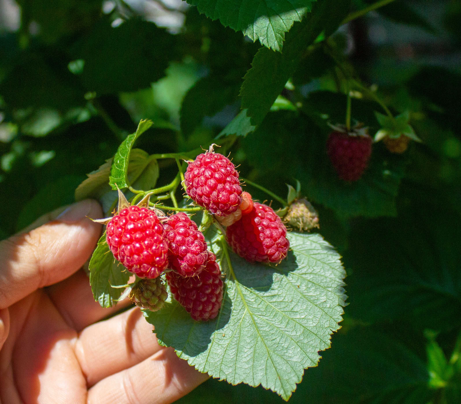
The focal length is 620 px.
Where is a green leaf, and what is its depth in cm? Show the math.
Position in the image: (263, 318)
Endpoints: (182, 357), (344, 276)
Size in pixels = √((344 - 182)² + (357 - 276)²) = 181 px
Physical size ≈ 6.6 cm
Distance = focal length × physical size / size in pixels = 620 × 6.6 / 181 = 22.6 cm
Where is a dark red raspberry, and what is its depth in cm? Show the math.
Position in the image: (138, 241)
Endpoints: (121, 209), (156, 276)
Size in pixels = √((156 - 121)² + (276 - 209)²) = 76 px
Physical size ≈ 2.4 cm
Distance = focal length × physical size / size in pixels = 620 × 2.4 / 76 = 19.6 cm
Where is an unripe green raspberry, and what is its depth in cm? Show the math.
Position in the image: (149, 294)
Endpoints: (129, 296), (167, 292)
Size in pixels = √((167 - 129)² + (296 - 292)²) = 38 px
Physical size ≈ 1.2 cm
Distance = focal length × physical size / size in pixels = 620 × 1.2 / 38 = 19.6 cm
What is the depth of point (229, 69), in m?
0.285
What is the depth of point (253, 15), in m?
0.206
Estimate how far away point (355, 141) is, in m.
0.248
